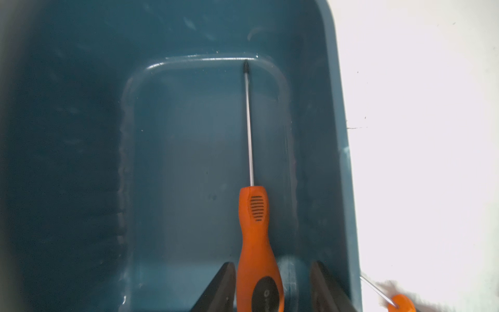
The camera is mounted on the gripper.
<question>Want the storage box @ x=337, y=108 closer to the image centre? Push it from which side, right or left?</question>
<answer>right</answer>
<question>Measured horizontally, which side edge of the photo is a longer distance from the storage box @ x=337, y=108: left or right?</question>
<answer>left</answer>
